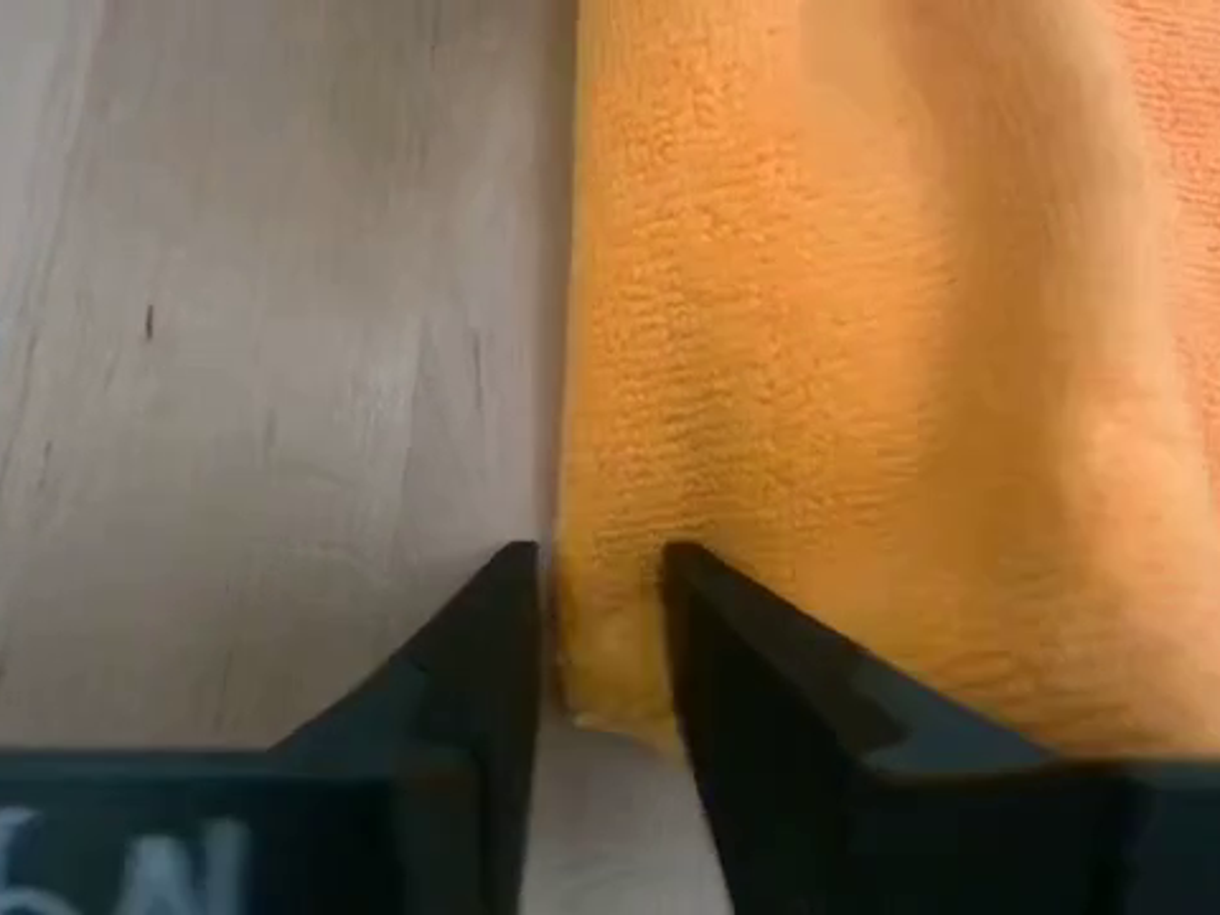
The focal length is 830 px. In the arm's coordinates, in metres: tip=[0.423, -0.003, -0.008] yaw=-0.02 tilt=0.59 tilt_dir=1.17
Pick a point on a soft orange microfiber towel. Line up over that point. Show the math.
Soft orange microfiber towel: at (949, 318)
Where the gripper would land: (586, 597)
Error right in the image ≈ 0.042 m
Error up in the image ≈ 0.036 m
Image right, in the arm's axes = (cos(yaw), sin(yaw)) = (cos(-0.02), sin(-0.02)) = (1.000, -0.020)
Image up, in the arm's axes = (-sin(yaw), cos(yaw)) = (0.020, 1.000)
Move = error right × image right + error up × image up = 0.042 × (1.000, -0.020) + 0.036 × (0.020, 1.000) = (0.043, 0.035) m
Goal = tip + move = (0.423, -0.003) + (0.043, 0.035) = (0.466, 0.032) m
Distance to move = √(0.043² + 0.035²) = 0.055 m
Already lined up (within 0.02 m)? 0.055 ≥ 0.02, so no
